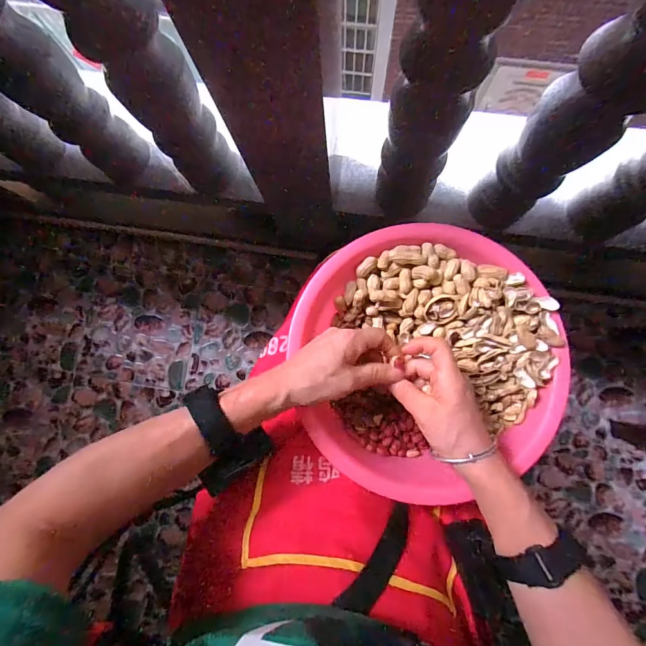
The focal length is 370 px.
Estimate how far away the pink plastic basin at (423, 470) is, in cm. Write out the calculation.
Edges: (286, 356), (570, 357)
True span ~ 29.5 cm
Span in pixels = sqrt((570 - 286)**2 + (357 - 356)**2) = 284 px
Depth = focal length * true span / span in pixels = 370 * 29.5 / 284 = 38.4 cm
